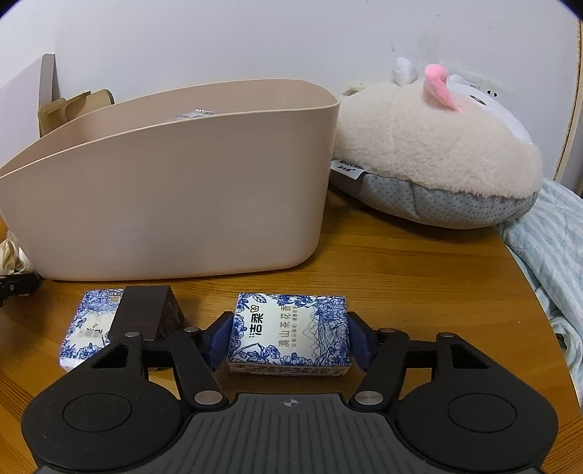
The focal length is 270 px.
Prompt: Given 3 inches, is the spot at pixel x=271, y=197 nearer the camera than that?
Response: no

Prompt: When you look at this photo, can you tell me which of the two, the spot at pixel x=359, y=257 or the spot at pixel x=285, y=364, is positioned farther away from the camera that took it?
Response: the spot at pixel x=359, y=257

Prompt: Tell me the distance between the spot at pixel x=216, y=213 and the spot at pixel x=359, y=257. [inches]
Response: 4.7 inches

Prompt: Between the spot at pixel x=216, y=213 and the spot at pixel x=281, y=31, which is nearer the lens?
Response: the spot at pixel x=216, y=213

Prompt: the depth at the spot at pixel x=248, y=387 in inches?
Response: 5.0 inches

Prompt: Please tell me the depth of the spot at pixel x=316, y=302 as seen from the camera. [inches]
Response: 5.3 inches

